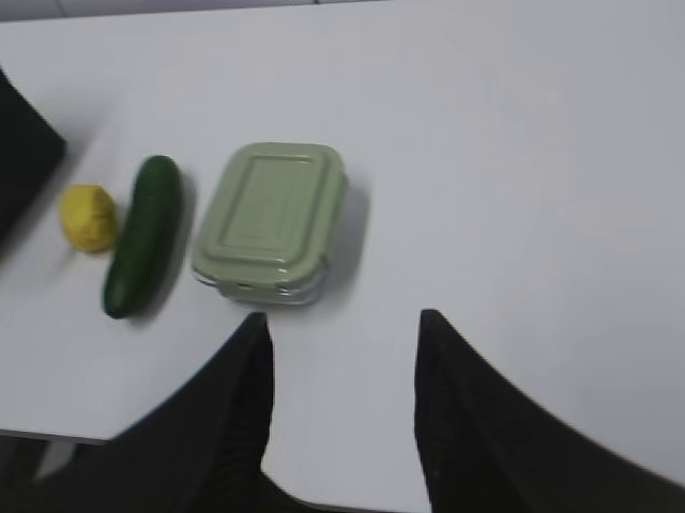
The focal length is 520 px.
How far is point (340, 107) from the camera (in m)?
0.545
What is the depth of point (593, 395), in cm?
33.4
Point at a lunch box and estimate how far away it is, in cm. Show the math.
Position in the image: (273, 223)
Edges: (209, 204), (334, 237)
Apparent size = √((334 - 209)² + (237 - 204)²) = 129 px
Physical size ≈ 10.3 cm
Depth = focal length · physical size / apparent size = 520 · 10.3 / 129 = 41.5 cm
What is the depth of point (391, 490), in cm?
31.8
